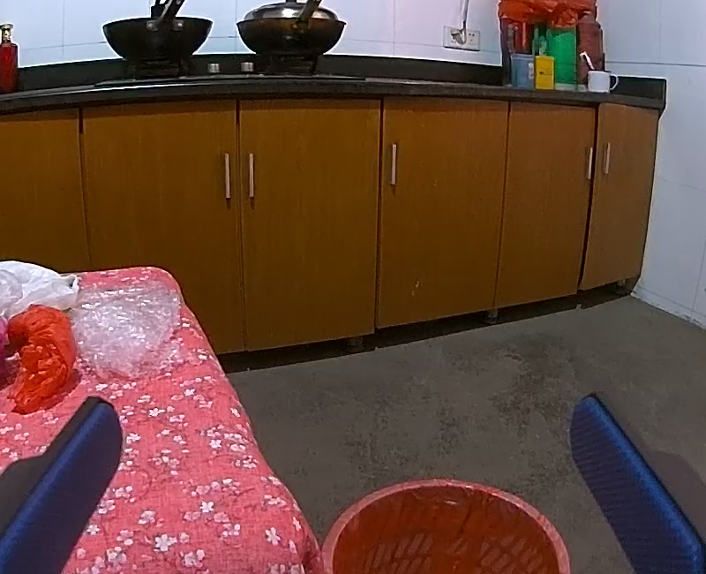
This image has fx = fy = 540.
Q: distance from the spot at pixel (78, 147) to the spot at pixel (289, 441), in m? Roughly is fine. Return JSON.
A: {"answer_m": 0.8}
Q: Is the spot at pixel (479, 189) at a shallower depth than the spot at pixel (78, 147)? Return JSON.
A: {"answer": false}
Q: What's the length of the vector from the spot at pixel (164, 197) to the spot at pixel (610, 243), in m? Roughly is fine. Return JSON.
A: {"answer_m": 1.5}
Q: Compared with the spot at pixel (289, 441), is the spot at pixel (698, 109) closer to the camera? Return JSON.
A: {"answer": false}
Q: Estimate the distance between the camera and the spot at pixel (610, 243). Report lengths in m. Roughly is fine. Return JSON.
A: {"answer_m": 1.8}
